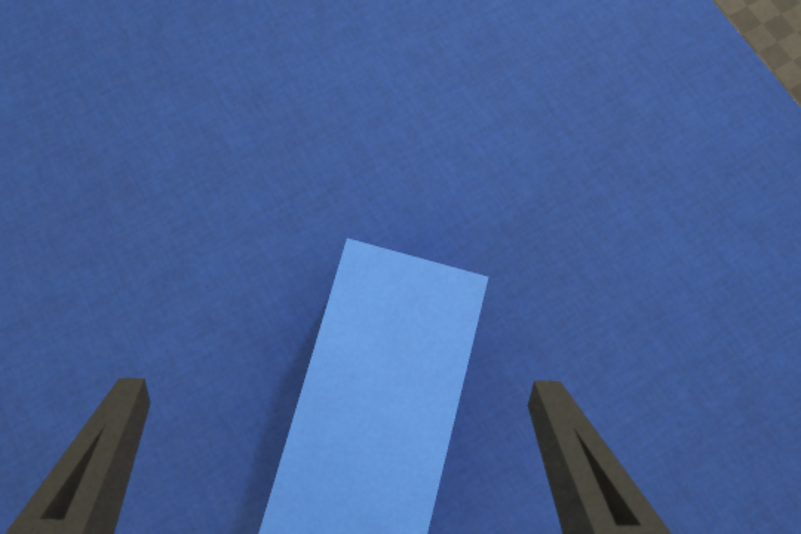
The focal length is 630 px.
Input: How far forward until the jaws are level with the spot at pixel [715, 524] in m? Roughly is fine. Just the number.
Output: 0.05
Input: How far is the block from me, looking through this camera in m? Roughly is fine. Just the number.
Output: 0.18
Input: distance left right from fingers to the block in m? Roughly is fine. Just the number. Count left as positive.
Output: -0.01
Input: What lateral offset do the fingertips have to make up to be aligned with the spot at pixel [715, 524] in m? Roughly is fine. Just the number. Count left as positive.
Output: -0.12
Input: What's the z-distance of the spot at pixel [97, 376] from the camera in m? Roughly is fine. Just the number.
Output: 0.21
Input: Give me the fingertip distance to the spot at pixel [284, 429]. In m, please. Roughly is fine. Just the number.
Output: 0.11
